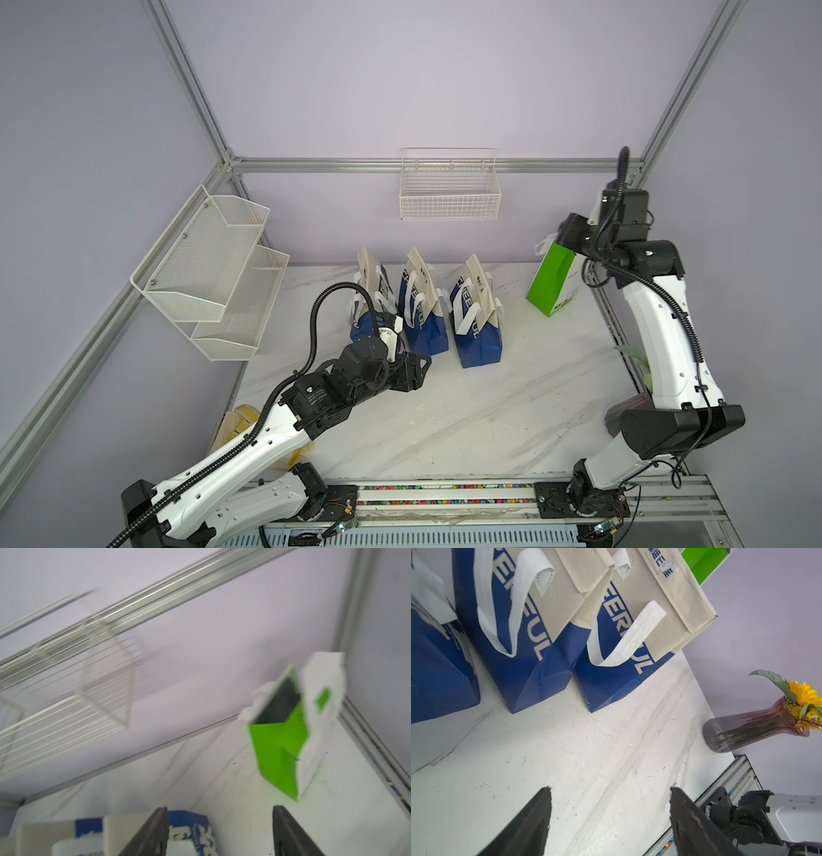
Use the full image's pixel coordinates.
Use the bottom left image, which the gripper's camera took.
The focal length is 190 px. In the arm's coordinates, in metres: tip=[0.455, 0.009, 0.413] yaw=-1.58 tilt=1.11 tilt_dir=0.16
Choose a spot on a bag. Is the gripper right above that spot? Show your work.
Bag: pixel (274, 750)
Going straight down, the gripper lands at: (275, 846)
Error right in the image: about 0.033 m
Error up in the image: about 0.109 m
Image right, in the arm's axes = (cos(yaw), sin(yaw)) = (cos(-1.58), sin(-1.58)) = (-0.009, -1.000)
Image up, in the arm's axes = (-sin(yaw), cos(yaw)) = (1.000, -0.009)
Move = error right * image right + error up * image up = 0.033 * (-0.009, -1.000) + 0.109 * (1.000, -0.009) = (0.109, -0.034) m
Target = tip + move = (0.455, 0.009) + (0.109, -0.034) = (0.564, -0.025) m
Distance to move = sqrt(0.109^2 + (-0.034)^2) = 0.114 m
Lined up (within 0.02 m)? 0.114 >= 0.02, so no
